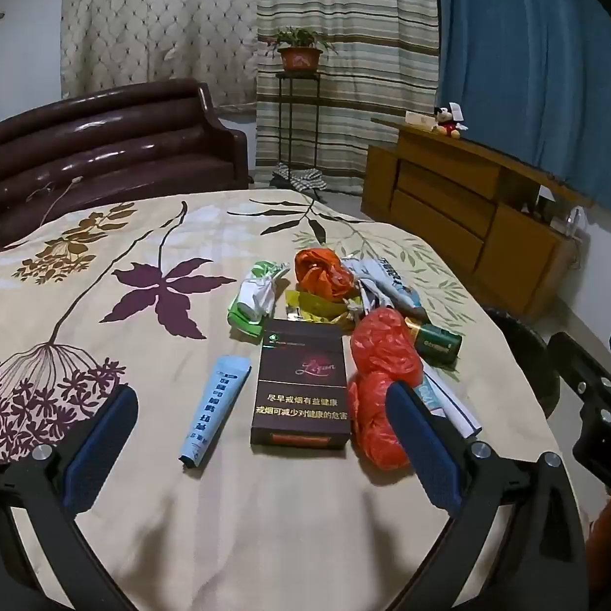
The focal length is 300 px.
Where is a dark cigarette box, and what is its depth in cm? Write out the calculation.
Pixel: (299, 383)
Opposite edges: (258, 381), (346, 388)
Apparent size = √((346 - 258)² + (388 - 381)²) = 88 px
Physical size ≈ 5.3 cm
Depth = focal length × physical size / apparent size = 300 × 5.3 / 88 = 18.1 cm
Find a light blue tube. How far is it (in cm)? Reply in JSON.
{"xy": [215, 410], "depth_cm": 16.6}
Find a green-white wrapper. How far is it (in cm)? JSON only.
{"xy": [256, 292], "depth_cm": 23.3}
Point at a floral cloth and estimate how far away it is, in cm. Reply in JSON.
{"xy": [36, 278], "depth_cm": 30.0}
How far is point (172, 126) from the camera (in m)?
1.901
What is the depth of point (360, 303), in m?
0.234
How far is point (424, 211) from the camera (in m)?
1.392
